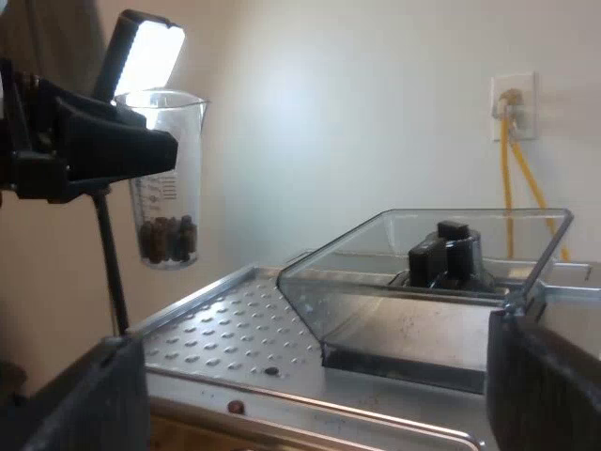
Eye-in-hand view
Prompt: Looking at this photo, what's the depth of the espresso machine seen at (225,324) (millimetres)?
Response: Approx. 425 mm

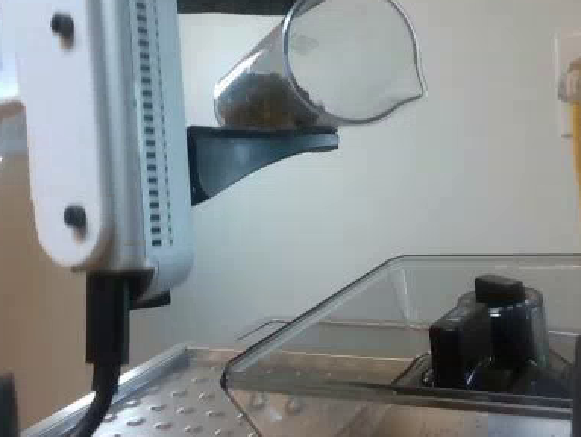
Prompt: Looking at this photo, what's the depth of the surface at (451,22) (millimetres)?
Response: Approx. 1132 mm

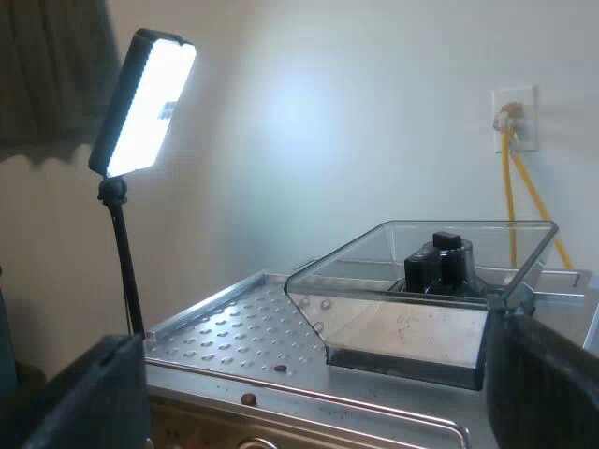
Prompt: Looking at this photo, what's the depth of the surface at (567,159) (millimetres)?
Response: Approx. 1044 mm

